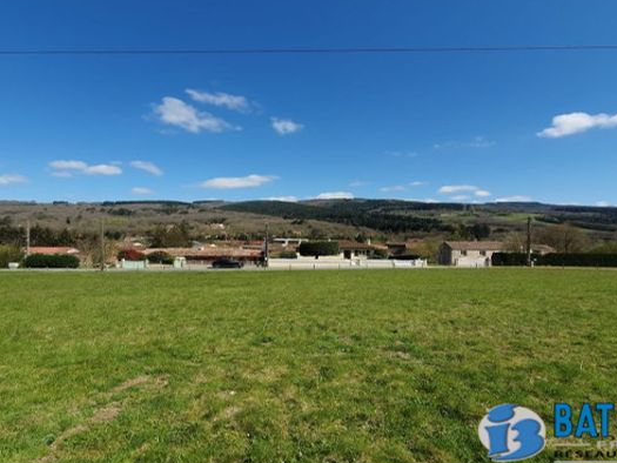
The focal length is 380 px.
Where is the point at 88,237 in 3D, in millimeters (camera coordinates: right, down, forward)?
(-45564, 1505, 79472)

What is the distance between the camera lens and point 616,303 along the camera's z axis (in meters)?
14.5

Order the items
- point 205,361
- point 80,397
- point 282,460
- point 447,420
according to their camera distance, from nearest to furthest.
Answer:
point 282,460
point 447,420
point 80,397
point 205,361

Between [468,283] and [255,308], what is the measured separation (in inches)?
626

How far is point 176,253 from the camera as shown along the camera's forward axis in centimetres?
7514

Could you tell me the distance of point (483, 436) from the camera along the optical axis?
4.28m

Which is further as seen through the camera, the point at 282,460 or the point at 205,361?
the point at 205,361

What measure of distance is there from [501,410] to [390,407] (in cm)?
140

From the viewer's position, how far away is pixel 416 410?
4885mm

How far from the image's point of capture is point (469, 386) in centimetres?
572

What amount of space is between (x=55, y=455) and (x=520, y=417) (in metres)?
5.30

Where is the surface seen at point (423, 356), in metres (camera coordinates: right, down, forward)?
(2.25, 2.46, 7.43)

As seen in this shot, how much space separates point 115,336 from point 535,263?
65.6m

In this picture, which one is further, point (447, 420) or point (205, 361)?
point (205, 361)

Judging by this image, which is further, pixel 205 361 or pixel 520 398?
pixel 205 361

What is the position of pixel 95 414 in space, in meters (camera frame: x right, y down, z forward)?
(-2.78, 2.40, 4.98)

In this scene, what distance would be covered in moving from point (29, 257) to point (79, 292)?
4558cm

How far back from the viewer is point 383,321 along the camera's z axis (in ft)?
36.9

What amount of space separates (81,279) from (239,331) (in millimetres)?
26878

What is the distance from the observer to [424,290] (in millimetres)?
19998

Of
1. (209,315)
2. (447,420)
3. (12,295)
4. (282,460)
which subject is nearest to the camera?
(282,460)

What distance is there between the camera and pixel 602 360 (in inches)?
273

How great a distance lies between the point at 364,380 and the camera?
20.1 ft
